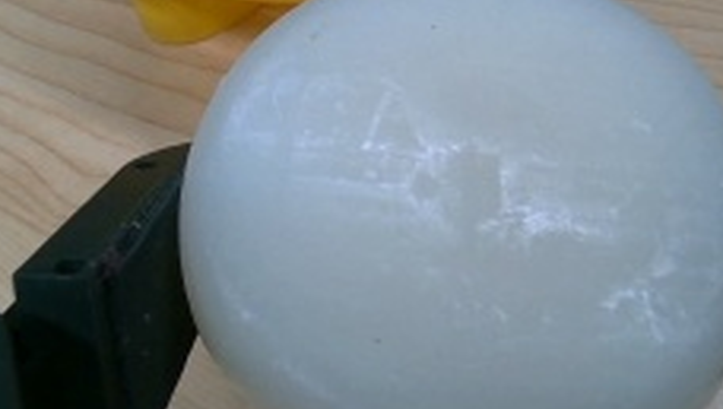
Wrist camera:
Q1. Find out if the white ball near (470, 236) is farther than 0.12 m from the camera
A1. no

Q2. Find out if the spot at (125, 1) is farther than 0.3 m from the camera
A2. no

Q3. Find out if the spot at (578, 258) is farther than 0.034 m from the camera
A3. yes

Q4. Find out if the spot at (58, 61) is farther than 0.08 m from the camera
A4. yes

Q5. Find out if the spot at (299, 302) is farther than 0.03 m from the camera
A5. yes

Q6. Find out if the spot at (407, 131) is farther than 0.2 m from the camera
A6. no

